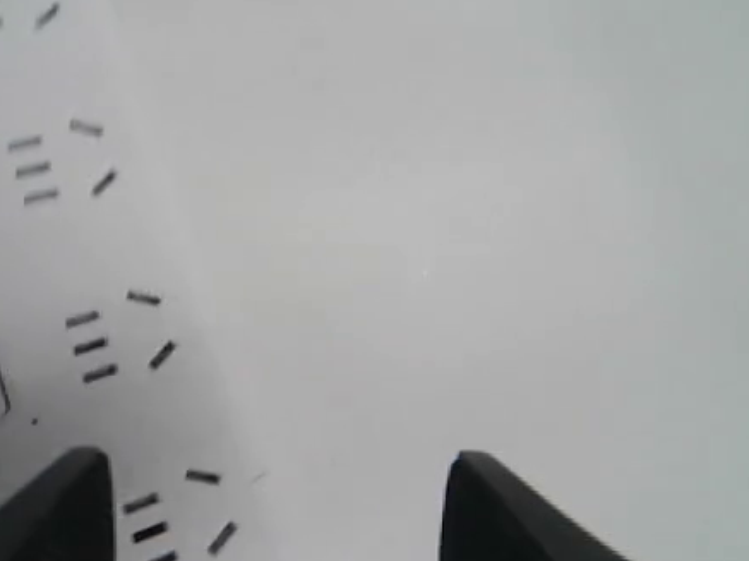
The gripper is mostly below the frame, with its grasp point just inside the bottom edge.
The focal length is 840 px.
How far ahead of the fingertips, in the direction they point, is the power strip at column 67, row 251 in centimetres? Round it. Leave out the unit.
8

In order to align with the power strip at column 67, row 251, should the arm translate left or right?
left

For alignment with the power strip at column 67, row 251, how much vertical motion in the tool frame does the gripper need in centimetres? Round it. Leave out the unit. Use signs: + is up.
+2

